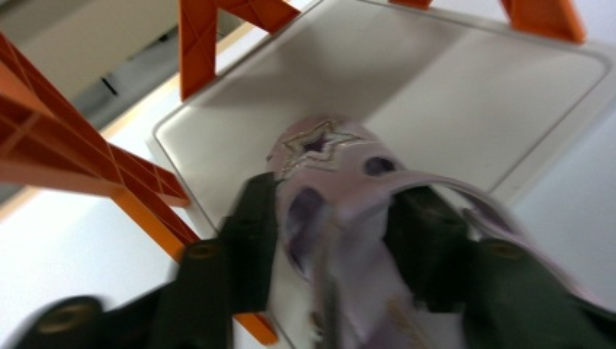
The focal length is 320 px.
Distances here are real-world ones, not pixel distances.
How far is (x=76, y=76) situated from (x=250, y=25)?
5.982ft

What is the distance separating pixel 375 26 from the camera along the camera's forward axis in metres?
0.267

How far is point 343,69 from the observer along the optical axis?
9.77 inches

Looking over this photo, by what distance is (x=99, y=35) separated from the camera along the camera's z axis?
1650mm

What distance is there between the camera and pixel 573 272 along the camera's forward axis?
132 millimetres

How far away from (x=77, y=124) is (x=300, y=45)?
8.50 inches

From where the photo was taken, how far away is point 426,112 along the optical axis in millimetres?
196

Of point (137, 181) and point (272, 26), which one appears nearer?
point (137, 181)

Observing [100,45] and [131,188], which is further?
[100,45]

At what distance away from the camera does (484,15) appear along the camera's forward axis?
0.241 meters

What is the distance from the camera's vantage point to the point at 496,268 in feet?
0.201

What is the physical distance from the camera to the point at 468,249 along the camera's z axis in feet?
0.232

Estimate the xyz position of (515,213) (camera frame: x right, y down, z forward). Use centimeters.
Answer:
(10.1, 1.9, 15.3)

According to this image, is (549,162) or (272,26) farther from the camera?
(272,26)

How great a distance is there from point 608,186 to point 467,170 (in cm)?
6.0

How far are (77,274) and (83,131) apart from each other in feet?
0.531

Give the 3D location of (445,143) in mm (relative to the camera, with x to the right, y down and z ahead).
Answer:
(78, -18, 179)

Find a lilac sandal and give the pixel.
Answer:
(320,146)
